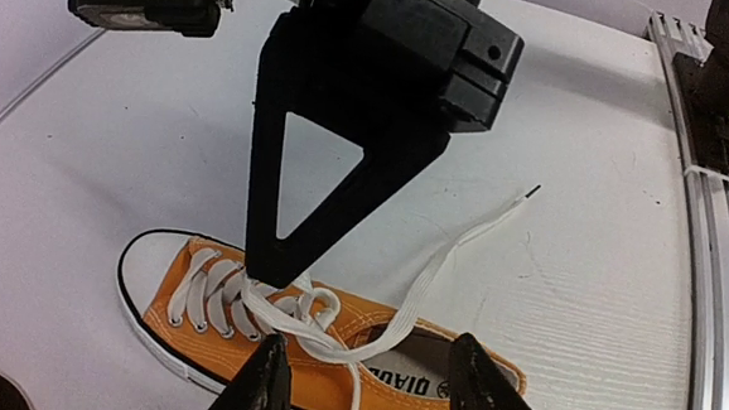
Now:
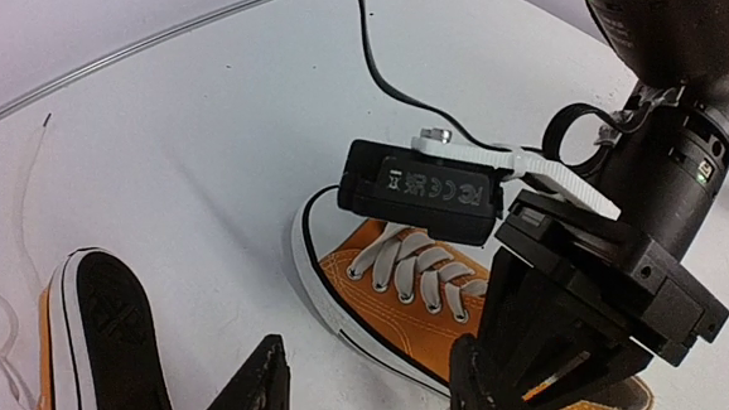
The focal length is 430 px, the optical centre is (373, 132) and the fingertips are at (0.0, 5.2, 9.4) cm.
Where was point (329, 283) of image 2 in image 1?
[158, 336]
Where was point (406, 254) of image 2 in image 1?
[213, 287]
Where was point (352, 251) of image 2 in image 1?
[166, 298]
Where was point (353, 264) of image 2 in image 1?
[170, 311]
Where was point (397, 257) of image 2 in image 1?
[206, 294]
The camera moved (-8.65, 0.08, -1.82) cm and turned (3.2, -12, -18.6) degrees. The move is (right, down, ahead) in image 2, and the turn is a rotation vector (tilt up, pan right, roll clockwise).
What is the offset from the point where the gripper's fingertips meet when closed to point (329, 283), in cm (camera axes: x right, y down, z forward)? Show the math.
Same point in image 1: (158, 336)
Lens distortion: too large to triangulate
Depth ≈ 24.5 cm
Right of the camera ≈ -2.6 cm
Down from the camera ≈ 9.0 cm
From the fingertips = (right, down, depth) - fingertips = (-2.6, 9.0, 24.5) - (0.0, 5.2, 9.4) = (-2.6, 3.8, 15.1) cm
If I closed now, would that point be between the fingertips? no
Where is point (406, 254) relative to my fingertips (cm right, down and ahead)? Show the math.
Same point in image 1: (213, 287)
Lens distortion: too large to triangulate
Depth ≈ 24.6 cm
Right of the camera ≈ 1.9 cm
Down from the camera ≈ 7.2 cm
From the fingertips = (right, down, depth) - fingertips = (1.9, 7.2, 24.6) - (0.0, 5.2, 9.4) = (1.9, 2.0, 15.2) cm
If I closed now, would that point be between the fingertips? no
